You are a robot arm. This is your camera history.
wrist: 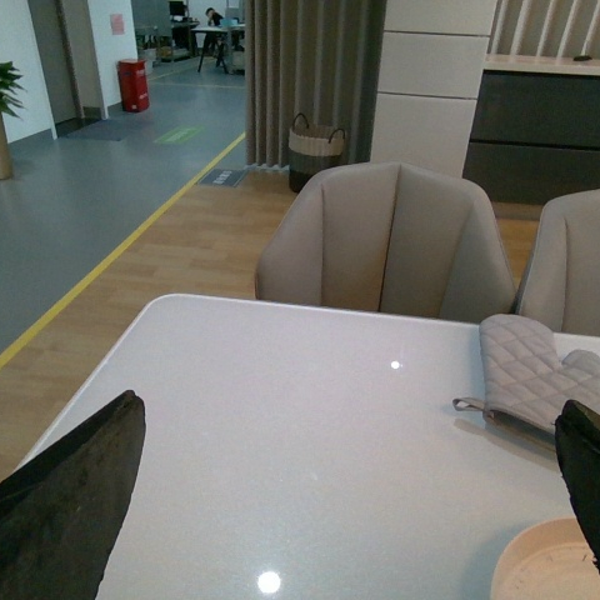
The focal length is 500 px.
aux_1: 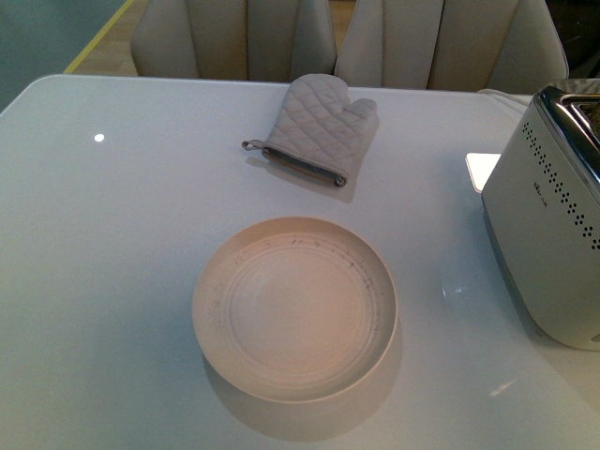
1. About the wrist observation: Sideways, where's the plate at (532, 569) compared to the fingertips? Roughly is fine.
187 mm right
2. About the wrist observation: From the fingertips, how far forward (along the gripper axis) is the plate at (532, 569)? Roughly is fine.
173 mm
